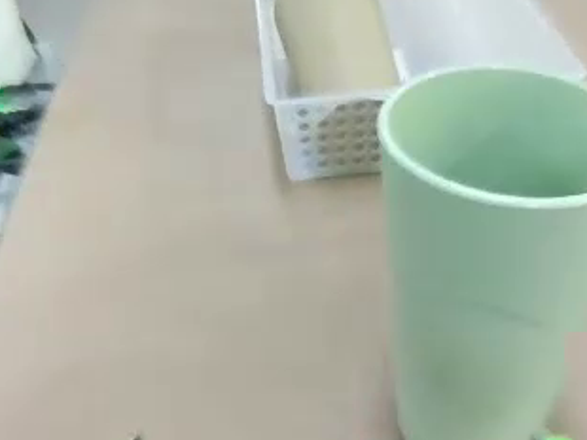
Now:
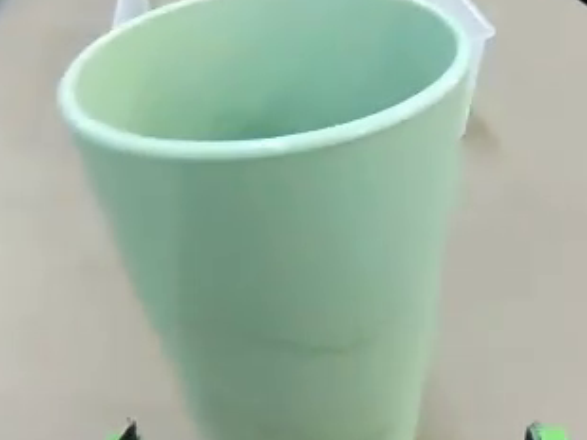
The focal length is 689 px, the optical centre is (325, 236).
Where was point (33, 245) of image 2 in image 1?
[190, 231]
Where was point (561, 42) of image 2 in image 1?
out of view
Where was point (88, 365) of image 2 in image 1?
[264, 335]
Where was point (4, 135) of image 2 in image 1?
[134, 127]
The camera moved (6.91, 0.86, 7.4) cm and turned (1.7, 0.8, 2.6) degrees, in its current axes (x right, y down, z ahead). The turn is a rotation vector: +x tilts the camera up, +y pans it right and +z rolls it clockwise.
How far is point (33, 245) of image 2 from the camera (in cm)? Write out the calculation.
Same point in image 1: (190, 231)
Lens distortion: too large to triangulate
Depth by eye ≈ 35.6 cm
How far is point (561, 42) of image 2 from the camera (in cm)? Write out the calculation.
Same point in image 1: out of view, so can't triangulate
Depth by eye ≈ 52.1 cm
